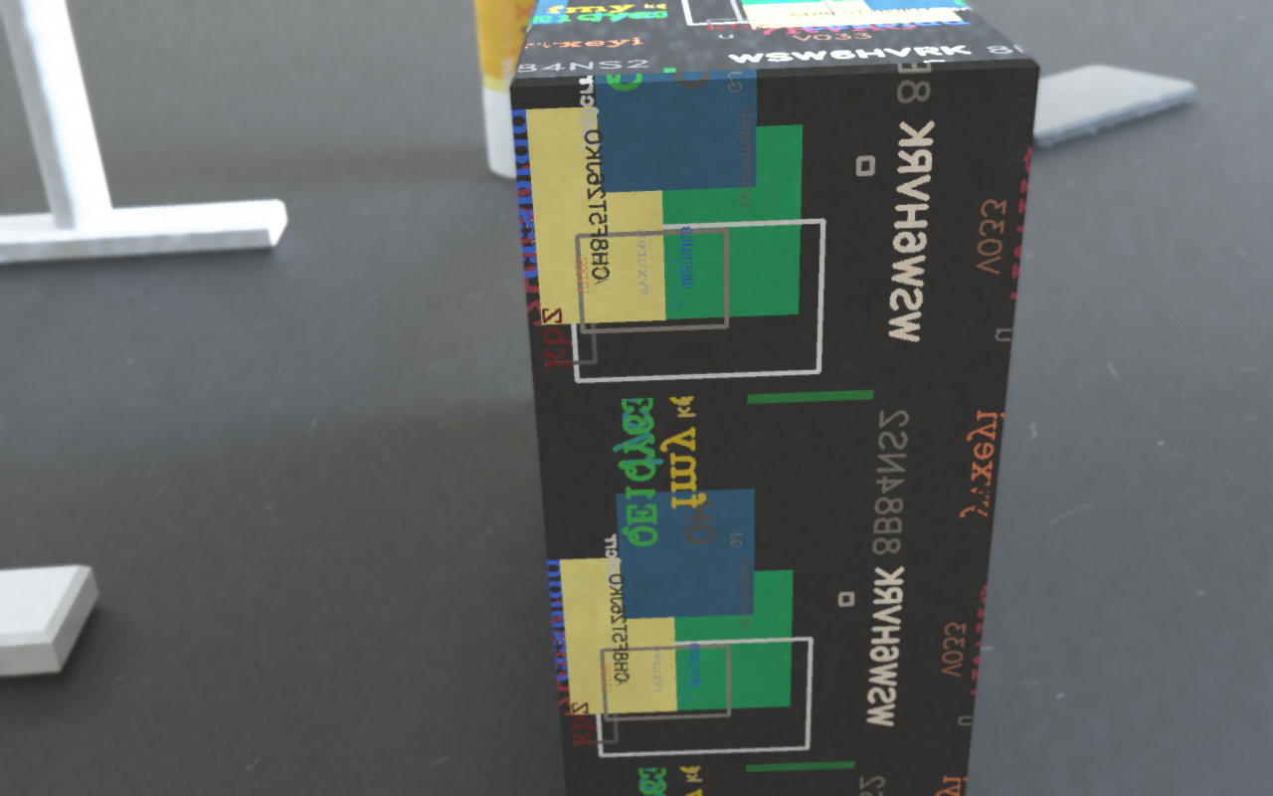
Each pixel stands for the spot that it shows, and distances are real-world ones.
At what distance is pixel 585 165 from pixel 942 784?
0.109 m

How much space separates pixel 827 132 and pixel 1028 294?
34.8 centimetres

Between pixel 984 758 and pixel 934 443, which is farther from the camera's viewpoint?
pixel 984 758

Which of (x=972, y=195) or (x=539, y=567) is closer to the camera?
(x=972, y=195)

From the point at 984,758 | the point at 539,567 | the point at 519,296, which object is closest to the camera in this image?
the point at 984,758

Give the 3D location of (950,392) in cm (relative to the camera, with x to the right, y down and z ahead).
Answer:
(4.0, -0.1, 16.8)

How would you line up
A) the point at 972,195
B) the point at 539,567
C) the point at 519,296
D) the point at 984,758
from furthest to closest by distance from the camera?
the point at 519,296, the point at 539,567, the point at 984,758, the point at 972,195

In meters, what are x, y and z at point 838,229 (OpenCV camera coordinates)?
(0.024, -0.020, 0.158)

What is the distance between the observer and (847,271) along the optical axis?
16.0cm

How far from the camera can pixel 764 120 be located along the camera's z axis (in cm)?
15.2

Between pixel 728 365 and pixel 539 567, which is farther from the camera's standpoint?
pixel 539 567

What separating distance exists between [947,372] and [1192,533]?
203 mm

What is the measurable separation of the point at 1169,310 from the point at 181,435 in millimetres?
334

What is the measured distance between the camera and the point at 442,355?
0.450m

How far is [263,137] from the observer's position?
2.313ft

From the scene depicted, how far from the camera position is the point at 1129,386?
1.349ft

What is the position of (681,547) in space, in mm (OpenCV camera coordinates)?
(6, 20, 178)

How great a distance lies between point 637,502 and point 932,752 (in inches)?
2.43

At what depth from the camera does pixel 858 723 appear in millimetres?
193

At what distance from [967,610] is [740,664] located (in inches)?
1.29

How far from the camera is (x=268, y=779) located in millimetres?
269

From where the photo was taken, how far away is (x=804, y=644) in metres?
0.186

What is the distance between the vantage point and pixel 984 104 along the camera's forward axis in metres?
0.151
